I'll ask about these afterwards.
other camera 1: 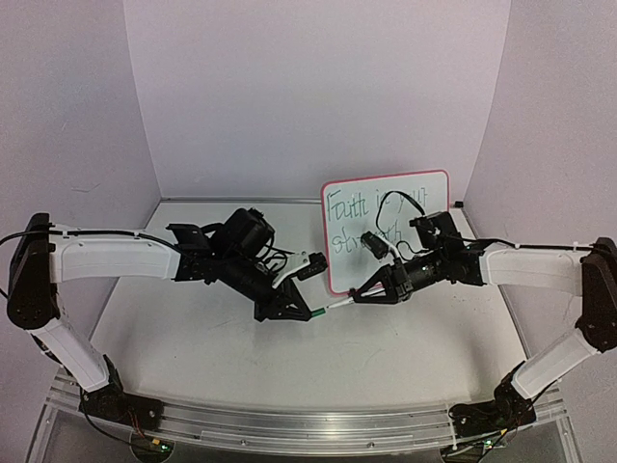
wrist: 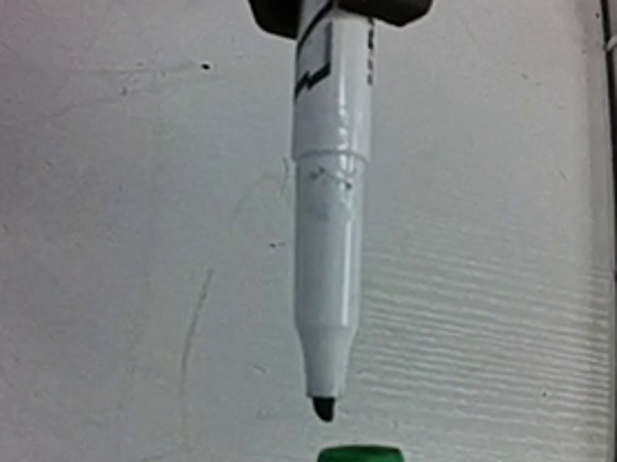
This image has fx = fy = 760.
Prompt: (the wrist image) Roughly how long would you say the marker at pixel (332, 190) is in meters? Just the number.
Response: 0.050

